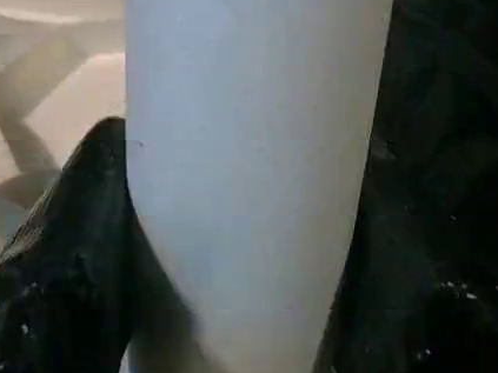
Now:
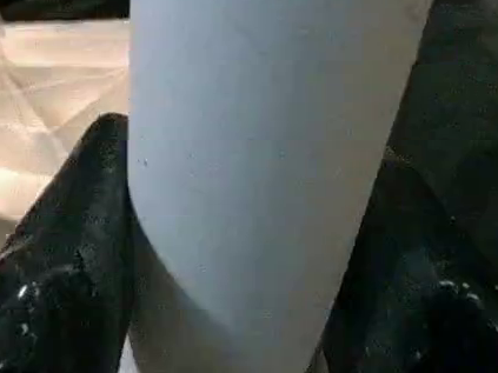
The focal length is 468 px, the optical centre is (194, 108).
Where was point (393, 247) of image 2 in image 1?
on the gripper
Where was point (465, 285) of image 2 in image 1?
on the gripper
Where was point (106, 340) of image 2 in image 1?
on the gripper
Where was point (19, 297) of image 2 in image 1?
on the gripper
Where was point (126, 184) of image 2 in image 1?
on the gripper
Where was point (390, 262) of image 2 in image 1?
on the gripper
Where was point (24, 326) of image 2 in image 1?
on the gripper
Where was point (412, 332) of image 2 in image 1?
on the gripper
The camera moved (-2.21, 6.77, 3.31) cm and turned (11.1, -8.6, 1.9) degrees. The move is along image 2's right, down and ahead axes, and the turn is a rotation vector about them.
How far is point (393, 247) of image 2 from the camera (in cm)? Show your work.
Match in image 1: it moves with the camera, so can't triangulate
Depth by eye ≈ 6.3 cm
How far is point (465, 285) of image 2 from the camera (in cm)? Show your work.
Match in image 1: it moves with the camera, so can't triangulate
Depth by eye ≈ 5.5 cm
